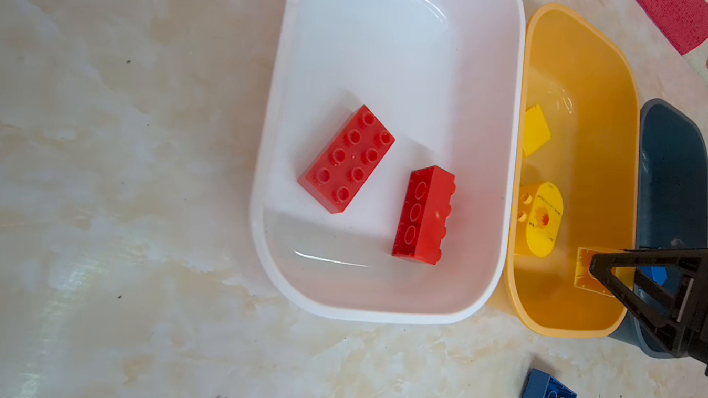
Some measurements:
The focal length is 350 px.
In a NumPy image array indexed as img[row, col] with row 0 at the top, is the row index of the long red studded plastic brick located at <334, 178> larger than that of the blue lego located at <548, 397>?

no

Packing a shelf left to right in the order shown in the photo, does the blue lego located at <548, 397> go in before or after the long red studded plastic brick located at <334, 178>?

after

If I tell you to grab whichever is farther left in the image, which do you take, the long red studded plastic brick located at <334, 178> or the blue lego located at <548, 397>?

the long red studded plastic brick

